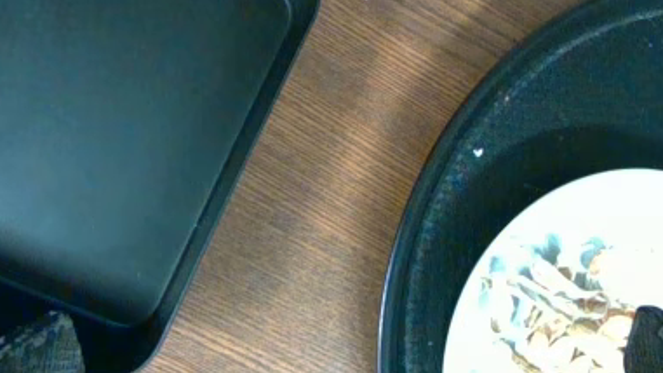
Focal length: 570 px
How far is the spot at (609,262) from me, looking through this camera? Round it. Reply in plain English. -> Along the camera's viewing axis, the spot at (609,262) is 27 centimeters out.
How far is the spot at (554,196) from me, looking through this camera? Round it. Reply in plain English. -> Along the camera's viewing axis, the spot at (554,196) is 26 centimeters out.
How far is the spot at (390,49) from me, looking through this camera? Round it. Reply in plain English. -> Along the camera's viewing axis, the spot at (390,49) is 26 centimeters out.
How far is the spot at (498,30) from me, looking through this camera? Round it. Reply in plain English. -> Along the camera's viewing axis, the spot at (498,30) is 27 centimeters out.
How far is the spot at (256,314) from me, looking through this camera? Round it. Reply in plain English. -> Along the camera's viewing axis, the spot at (256,314) is 26 centimeters out.
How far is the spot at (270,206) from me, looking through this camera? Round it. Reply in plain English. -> Along the camera's viewing axis, the spot at (270,206) is 26 centimeters out.
